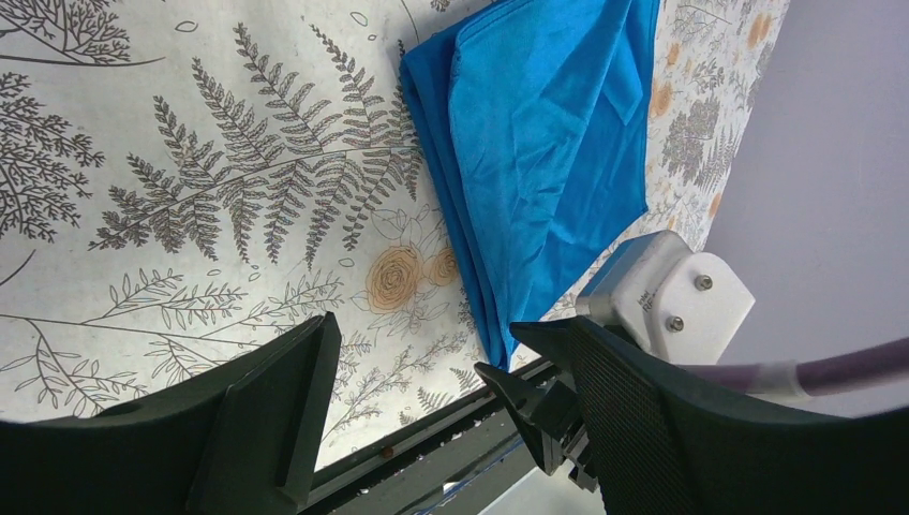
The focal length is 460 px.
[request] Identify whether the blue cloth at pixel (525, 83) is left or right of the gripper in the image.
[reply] For alignment with the blue cloth at pixel (525, 83), the direction of travel is right.
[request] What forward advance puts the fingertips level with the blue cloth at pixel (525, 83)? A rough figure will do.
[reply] The gripper's remaining advance to be level with the blue cloth at pixel (525, 83) is 0.17 m.
